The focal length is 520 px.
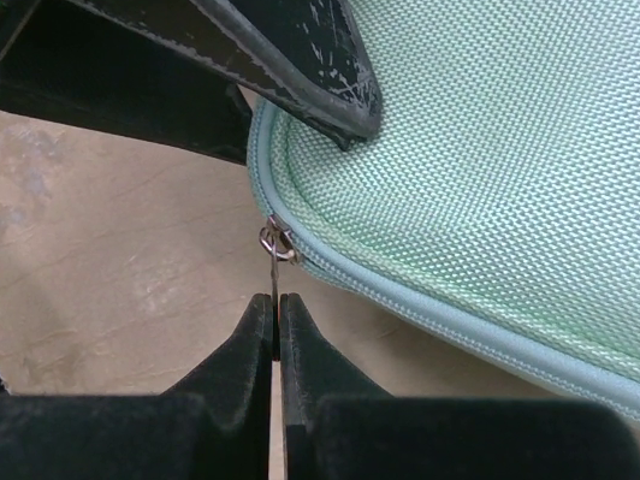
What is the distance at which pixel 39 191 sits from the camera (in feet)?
0.824

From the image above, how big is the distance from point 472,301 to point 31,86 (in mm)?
118

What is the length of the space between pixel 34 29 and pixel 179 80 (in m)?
0.039

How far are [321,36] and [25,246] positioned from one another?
20.2 centimetres

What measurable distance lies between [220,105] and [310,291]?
93mm

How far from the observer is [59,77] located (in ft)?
0.415

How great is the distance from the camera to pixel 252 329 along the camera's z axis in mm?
111

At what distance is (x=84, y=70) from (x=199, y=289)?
0.391 ft

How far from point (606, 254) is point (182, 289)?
0.169 meters

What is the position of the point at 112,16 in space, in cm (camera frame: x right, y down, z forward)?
(-3.6, -3.8, 8.8)

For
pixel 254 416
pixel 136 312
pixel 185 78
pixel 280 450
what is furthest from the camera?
pixel 136 312

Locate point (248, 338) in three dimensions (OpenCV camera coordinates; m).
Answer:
(-0.015, 0.020, 0.105)

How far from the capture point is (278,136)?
0.137 meters

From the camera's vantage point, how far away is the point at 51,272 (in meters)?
0.243

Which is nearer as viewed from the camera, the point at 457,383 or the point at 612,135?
the point at 612,135

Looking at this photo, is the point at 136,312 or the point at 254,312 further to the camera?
the point at 136,312

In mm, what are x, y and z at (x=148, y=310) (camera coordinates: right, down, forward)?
(-78, 32, 232)

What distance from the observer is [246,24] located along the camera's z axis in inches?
3.66

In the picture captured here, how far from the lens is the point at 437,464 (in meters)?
0.032

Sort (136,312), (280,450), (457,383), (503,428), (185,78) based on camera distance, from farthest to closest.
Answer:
(136,312)
(457,383)
(185,78)
(280,450)
(503,428)

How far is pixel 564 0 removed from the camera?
5.34 inches

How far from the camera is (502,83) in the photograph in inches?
5.24

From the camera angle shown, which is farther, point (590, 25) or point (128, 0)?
point (590, 25)
